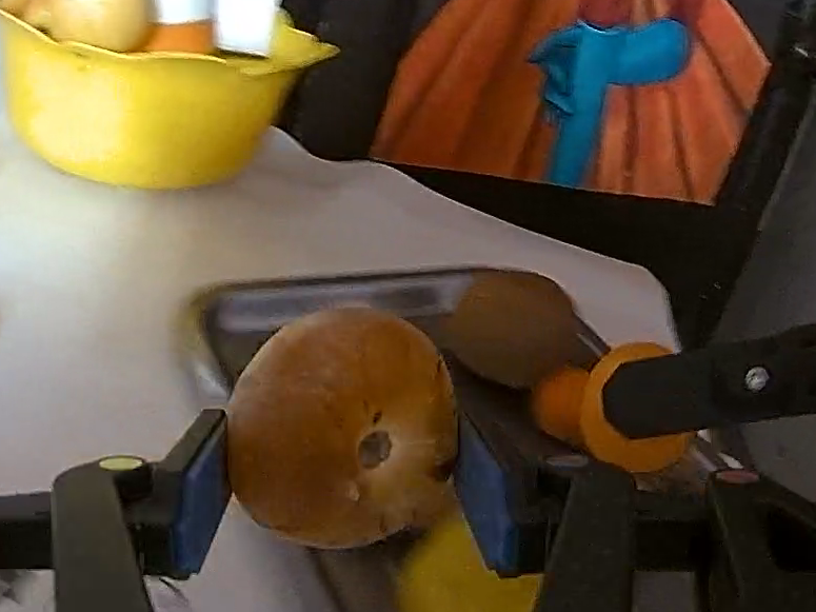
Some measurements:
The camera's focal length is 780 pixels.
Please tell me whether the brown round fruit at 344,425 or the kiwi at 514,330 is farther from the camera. kiwi
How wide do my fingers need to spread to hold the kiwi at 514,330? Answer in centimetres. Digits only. 5.9
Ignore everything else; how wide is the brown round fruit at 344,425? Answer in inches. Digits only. 1.6
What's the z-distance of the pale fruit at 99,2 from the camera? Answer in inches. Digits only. 14.0
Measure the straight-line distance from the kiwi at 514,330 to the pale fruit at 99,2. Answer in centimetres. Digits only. 24.9
